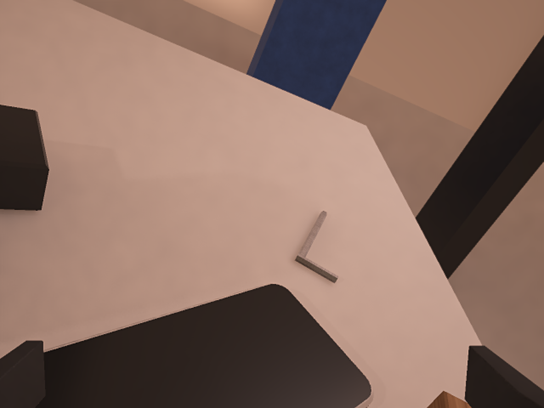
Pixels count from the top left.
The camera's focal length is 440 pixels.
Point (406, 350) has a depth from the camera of 22.6 centimeters.
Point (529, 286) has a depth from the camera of 200.3 centimeters.
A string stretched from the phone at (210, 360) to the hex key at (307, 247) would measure 11.2 centimeters.
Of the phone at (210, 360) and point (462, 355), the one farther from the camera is point (462, 355).
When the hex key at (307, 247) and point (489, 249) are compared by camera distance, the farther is point (489, 249).
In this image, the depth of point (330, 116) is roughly 53.3 centimeters.
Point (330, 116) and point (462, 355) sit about 34.8 centimeters from each other.
